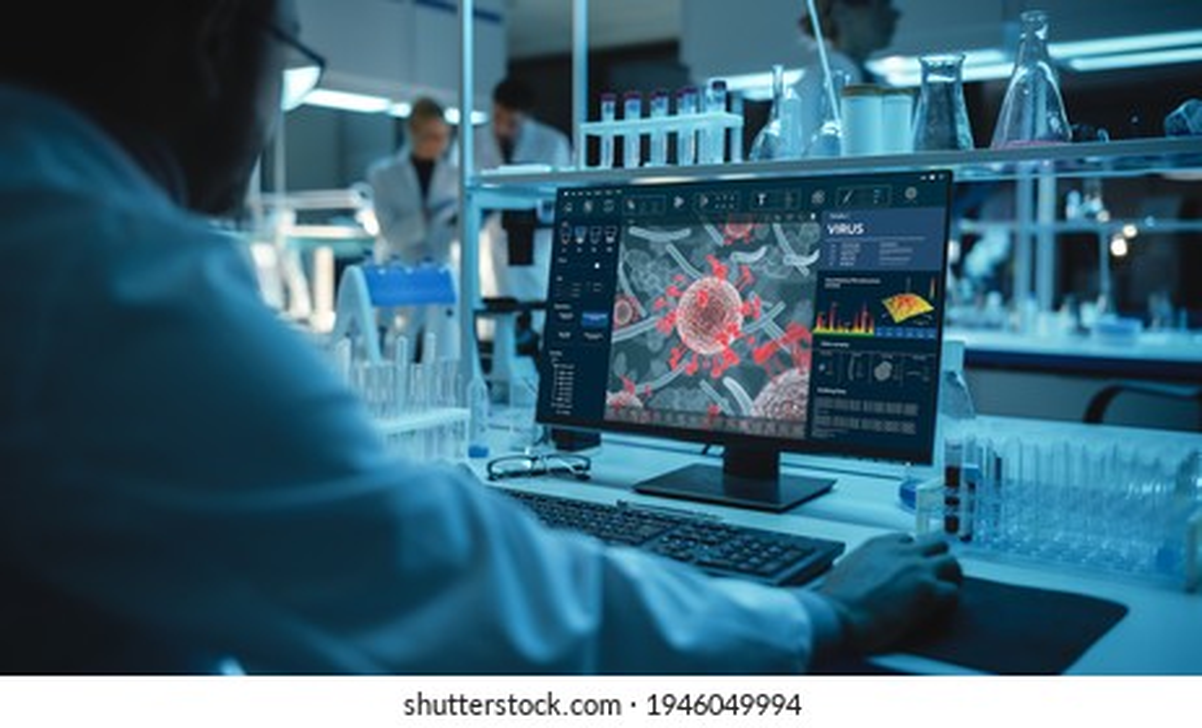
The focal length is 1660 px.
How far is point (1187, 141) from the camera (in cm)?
195.3
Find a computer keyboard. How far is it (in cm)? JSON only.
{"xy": [690, 539], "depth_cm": 182.8}
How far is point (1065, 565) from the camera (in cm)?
182.5
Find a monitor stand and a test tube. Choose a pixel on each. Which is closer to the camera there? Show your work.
Monitor stand: pixel (740, 482), depth ~ 213.4 cm
Test tube: pixel (610, 131), depth ~ 242.5 cm
Comparison: 213.4 < 242.5
Answer: monitor stand
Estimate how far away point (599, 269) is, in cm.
219.8
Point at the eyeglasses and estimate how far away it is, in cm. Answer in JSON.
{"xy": [539, 466], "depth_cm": 225.6}
